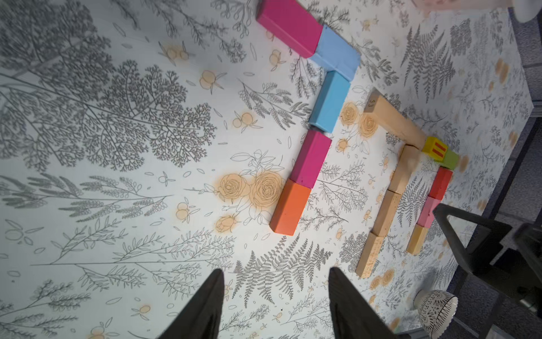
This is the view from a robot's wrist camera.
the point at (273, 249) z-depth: 24.4 cm
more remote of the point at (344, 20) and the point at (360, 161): the point at (360, 161)
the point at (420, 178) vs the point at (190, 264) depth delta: 16.9 cm
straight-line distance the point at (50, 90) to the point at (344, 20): 26.7 cm
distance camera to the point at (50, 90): 12.6 cm
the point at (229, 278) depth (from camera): 22.4 cm
